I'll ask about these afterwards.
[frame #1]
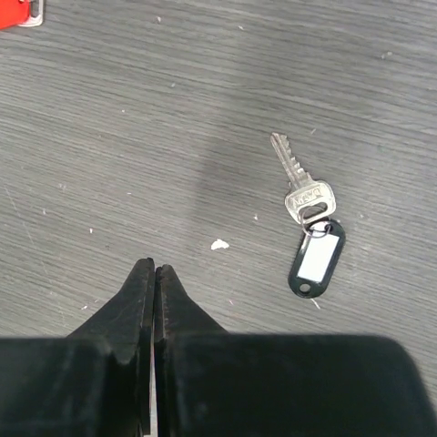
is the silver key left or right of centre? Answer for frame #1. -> right
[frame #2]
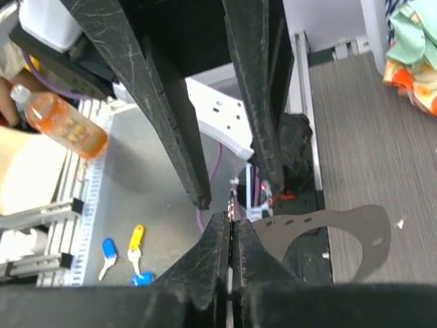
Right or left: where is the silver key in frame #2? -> left
